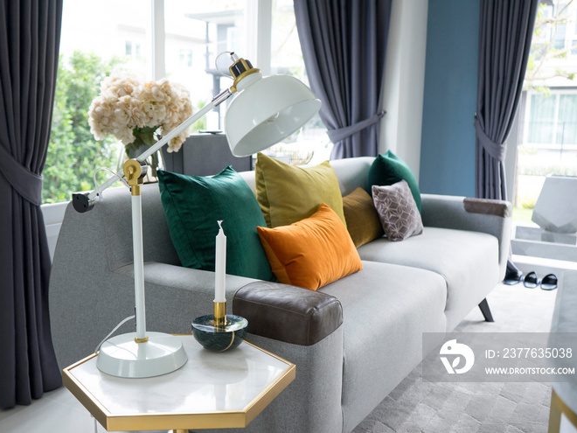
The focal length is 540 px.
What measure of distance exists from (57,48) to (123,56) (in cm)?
60

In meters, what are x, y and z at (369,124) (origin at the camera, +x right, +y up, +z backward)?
(0.64, 0.72, -4.28)

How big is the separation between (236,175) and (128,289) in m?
0.64

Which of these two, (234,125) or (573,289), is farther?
(573,289)

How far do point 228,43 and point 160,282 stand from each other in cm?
222

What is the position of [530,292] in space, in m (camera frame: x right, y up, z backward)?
(1.71, -0.54, -3.87)

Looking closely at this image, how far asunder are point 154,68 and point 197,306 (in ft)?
5.71

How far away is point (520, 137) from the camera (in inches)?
169

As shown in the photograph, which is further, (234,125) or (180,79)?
(180,79)

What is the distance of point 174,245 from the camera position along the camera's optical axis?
1907 millimetres

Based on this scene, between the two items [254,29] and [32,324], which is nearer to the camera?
[32,324]

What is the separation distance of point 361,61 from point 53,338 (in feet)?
10.4

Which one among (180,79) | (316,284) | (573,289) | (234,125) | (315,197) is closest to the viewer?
(234,125)

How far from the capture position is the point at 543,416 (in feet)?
7.09

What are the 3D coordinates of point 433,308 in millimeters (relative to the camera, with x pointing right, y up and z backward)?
(601, -381, -2265)

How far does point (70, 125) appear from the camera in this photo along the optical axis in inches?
100

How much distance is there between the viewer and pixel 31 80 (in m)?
2.13

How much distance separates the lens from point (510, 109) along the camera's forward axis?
4.11 meters

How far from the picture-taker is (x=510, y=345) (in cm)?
289

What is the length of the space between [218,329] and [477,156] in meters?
3.47

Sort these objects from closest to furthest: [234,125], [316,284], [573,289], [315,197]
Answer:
[234,125]
[573,289]
[316,284]
[315,197]

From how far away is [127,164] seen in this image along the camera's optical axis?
124 centimetres

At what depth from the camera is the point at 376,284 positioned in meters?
2.19
